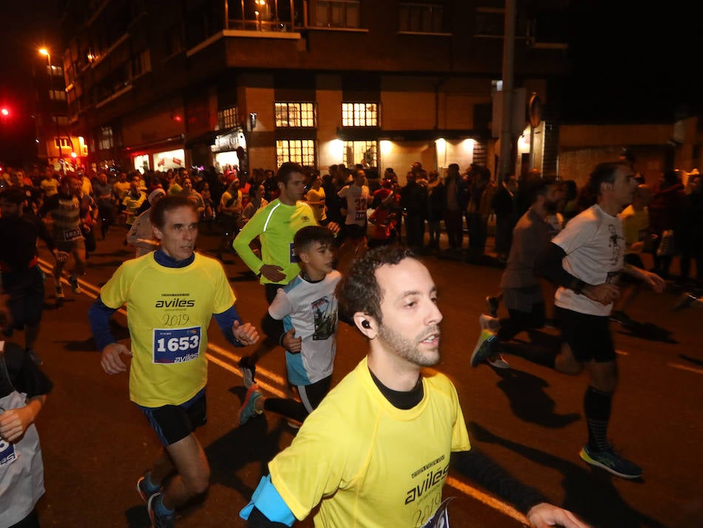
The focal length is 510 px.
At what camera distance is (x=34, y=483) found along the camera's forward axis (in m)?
2.29

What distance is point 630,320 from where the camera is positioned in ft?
25.5

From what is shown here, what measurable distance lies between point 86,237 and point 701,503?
1152 centimetres

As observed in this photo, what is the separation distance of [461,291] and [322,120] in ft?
58.6

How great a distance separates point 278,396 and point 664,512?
10.7ft

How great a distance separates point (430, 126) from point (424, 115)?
2.11 feet

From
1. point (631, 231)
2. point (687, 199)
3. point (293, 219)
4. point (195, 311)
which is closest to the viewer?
point (195, 311)

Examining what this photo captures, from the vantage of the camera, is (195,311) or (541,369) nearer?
(195,311)

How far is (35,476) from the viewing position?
230 cm

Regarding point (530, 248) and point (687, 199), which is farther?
point (687, 199)

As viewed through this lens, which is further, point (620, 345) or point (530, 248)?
point (620, 345)

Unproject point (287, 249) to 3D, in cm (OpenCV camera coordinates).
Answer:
(-68, -15, 524)

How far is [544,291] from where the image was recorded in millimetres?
9268

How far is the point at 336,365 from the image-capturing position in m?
6.04

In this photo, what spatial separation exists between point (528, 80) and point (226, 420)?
94.7 feet

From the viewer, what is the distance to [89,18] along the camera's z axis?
44.8 metres

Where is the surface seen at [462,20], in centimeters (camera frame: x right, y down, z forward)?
(566, -1259, 2672)

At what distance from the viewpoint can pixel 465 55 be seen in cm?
2707

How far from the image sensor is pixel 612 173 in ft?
13.6

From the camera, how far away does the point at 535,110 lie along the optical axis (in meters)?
12.1

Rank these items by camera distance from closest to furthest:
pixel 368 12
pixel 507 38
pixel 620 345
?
pixel 620 345
pixel 507 38
pixel 368 12

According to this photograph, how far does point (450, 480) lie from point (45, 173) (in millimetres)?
24344

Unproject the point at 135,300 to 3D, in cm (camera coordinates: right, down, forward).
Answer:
(-131, 22, 299)
